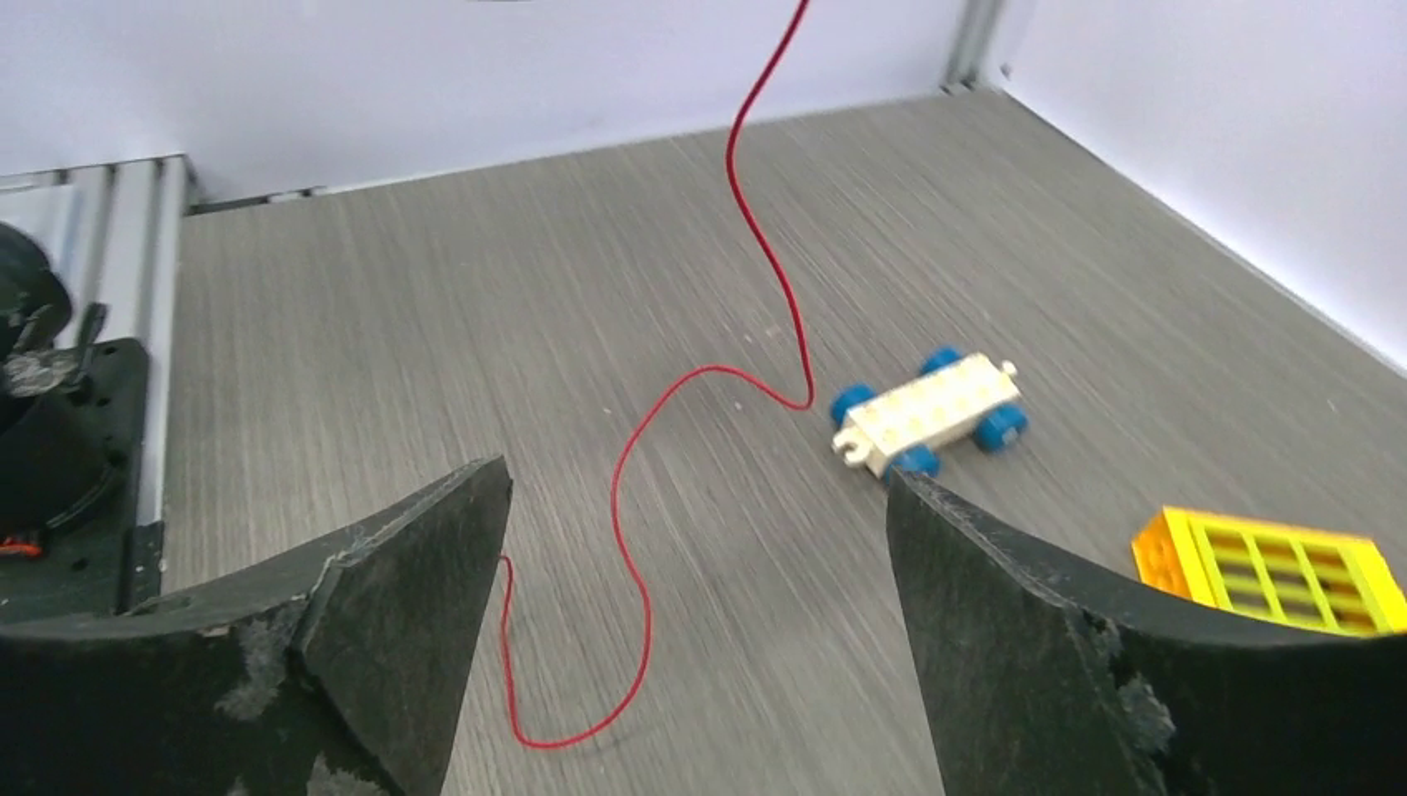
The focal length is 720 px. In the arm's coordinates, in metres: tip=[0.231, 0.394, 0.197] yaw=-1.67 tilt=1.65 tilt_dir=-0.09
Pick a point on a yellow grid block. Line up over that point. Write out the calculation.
Yellow grid block: pixel (1291, 576)
Where the gripper would land: (667, 765)
Gap right in the picture: about 0.273 m
Gap up in the picture: about 0.073 m
Picture right, in the arm's axes = (cos(yaw), sin(yaw)) = (cos(-1.67), sin(-1.67)) = (-0.099, -0.995)
Picture up, in the arm's axes = (-sin(yaw), cos(yaw)) = (0.995, -0.099)
Move = gap right * picture right + gap up * picture up = 0.273 * (-0.099, -0.995) + 0.073 * (0.995, -0.099) = (0.046, -0.279) m
Goal = tip + move = (0.231, 0.394) + (0.046, -0.279) = (0.277, 0.115) m
Length of the move = sqrt(0.046^2 + (-0.279)^2) = 0.283 m
Lined up before the move (within 0.02 m)? 0.283 >= 0.02, so no
